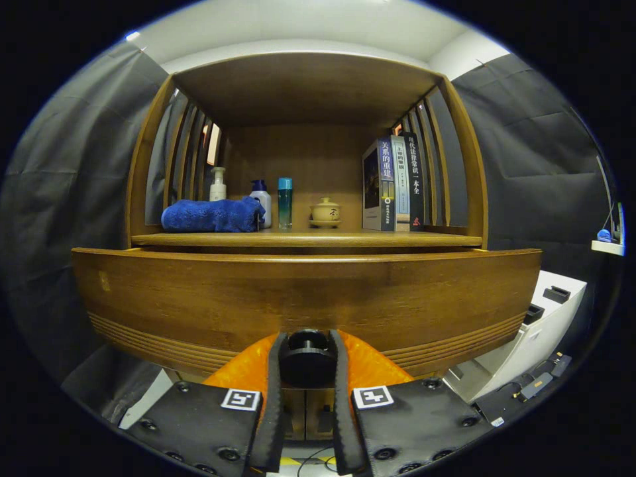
Prompt: How far are the small lidded cup at pixel (325,212) and the white pump bottle at pixel (218,185) from each other?
Response: 316 mm

Prompt: Depth of the folded blue towel at pixel (212,216) from the viewer?
Response: 338 mm

Prompt: ok so the surface at (144,142) and the small lidded cup at pixel (325,212), which one is further away from the camera in this shot
Response: The small lidded cup at pixel (325,212)

